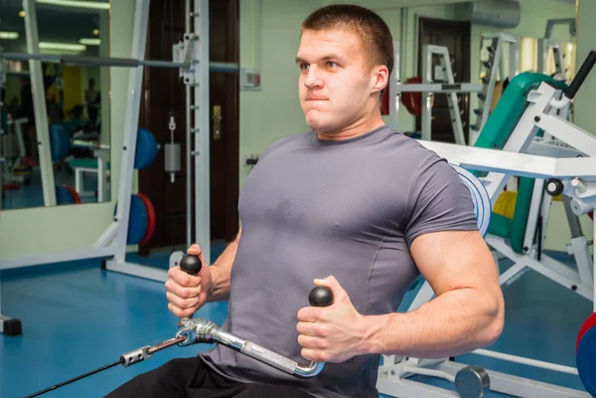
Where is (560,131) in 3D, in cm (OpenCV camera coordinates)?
(101, -26, 304)

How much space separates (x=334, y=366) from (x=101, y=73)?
4.57 m

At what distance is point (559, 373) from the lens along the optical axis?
3383mm

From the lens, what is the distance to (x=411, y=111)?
638 cm

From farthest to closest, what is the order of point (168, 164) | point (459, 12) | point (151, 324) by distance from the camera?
point (459, 12)
point (168, 164)
point (151, 324)

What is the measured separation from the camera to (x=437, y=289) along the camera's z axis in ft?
4.52

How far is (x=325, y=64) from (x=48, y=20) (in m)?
4.22

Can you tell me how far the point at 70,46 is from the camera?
17.7 feet

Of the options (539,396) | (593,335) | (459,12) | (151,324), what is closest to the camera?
(593,335)

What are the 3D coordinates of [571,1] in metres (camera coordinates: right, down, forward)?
(1.99, -1.43, 5.73)

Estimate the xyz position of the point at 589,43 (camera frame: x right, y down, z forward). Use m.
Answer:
(2.06, -1.10, 5.57)

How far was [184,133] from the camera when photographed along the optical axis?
245 inches

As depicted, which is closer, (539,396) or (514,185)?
(539,396)

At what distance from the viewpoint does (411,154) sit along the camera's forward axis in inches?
58.6

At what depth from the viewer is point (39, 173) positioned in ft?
17.4

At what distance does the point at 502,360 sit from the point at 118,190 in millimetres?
3109

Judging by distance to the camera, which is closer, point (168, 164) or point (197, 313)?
point (197, 313)

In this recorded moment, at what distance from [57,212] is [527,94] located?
3.54 metres

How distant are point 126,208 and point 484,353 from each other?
2.88 meters

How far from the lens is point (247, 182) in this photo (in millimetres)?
1665

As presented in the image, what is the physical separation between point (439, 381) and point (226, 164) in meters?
3.62

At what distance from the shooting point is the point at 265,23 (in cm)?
654

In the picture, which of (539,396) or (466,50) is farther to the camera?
(466,50)
